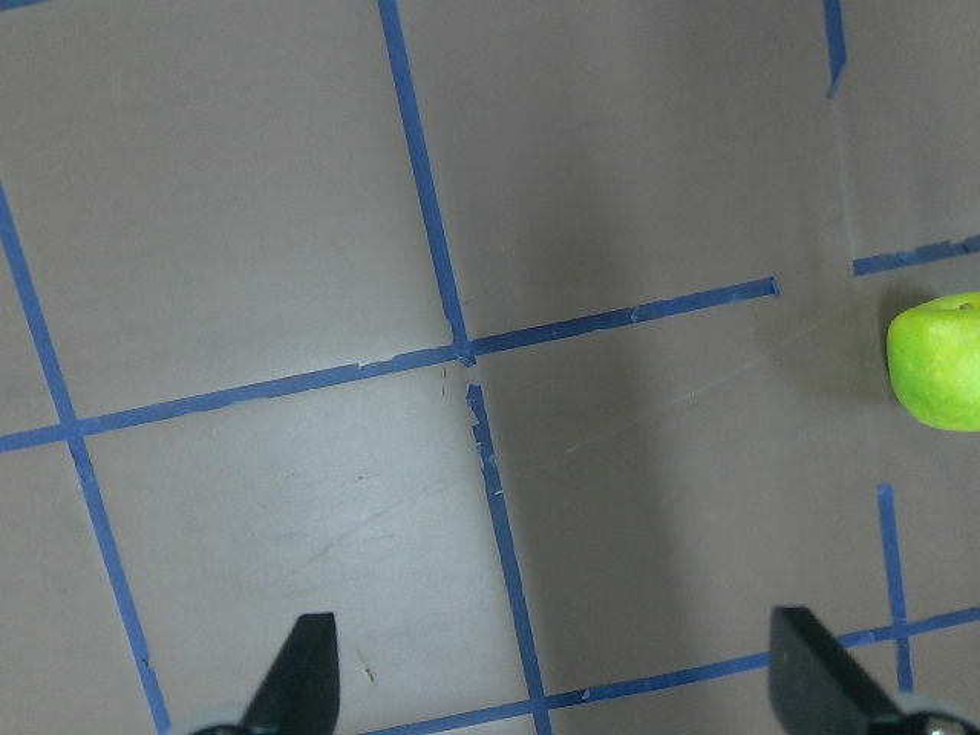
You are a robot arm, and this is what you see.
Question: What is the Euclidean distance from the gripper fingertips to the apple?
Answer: around 327 mm

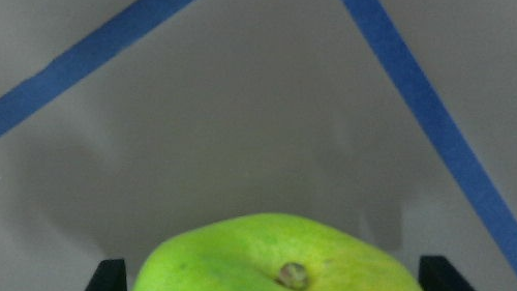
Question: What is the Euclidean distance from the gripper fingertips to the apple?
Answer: around 38 mm

